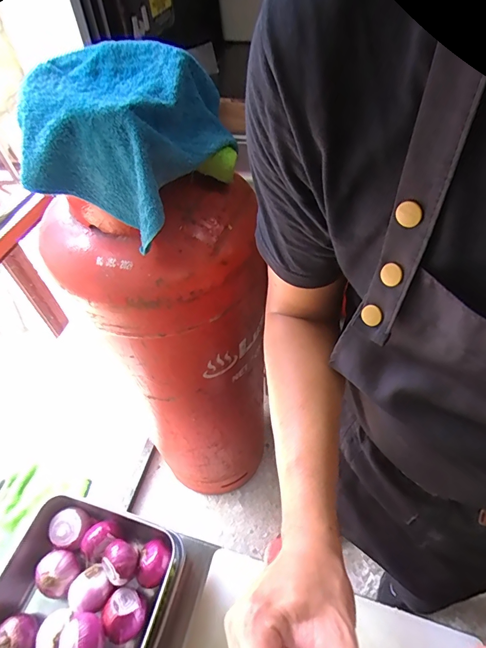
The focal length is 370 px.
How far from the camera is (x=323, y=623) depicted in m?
0.248

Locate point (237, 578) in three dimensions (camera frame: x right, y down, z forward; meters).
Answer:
(-0.007, 0.337, 0.495)

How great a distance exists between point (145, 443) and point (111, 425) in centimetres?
17.0

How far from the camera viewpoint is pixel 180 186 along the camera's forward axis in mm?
495

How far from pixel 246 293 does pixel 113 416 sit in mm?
860

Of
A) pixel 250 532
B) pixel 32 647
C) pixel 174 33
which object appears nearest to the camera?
pixel 32 647

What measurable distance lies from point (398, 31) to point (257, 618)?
35.6 cm

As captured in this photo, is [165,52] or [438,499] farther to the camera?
[165,52]

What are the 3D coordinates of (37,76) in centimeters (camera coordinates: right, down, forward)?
(-24.4, -29.4, 44.5)

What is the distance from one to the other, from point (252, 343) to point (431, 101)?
0.569 metres

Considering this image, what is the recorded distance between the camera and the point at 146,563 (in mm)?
450

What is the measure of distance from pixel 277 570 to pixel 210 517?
1114mm

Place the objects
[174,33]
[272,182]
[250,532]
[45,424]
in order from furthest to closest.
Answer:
[250,532], [45,424], [174,33], [272,182]

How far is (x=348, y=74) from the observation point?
0.206 metres

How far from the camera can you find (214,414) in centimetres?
81.4

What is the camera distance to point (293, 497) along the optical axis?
1.086ft

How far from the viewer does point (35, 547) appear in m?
0.481

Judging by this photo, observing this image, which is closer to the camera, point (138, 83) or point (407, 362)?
point (407, 362)

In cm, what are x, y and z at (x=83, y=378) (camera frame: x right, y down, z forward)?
(-48.0, 16.5, 112.5)

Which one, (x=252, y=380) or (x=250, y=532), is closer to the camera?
(x=252, y=380)

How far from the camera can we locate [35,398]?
1.031m

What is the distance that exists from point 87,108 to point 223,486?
1152 millimetres

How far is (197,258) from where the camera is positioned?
0.512 meters
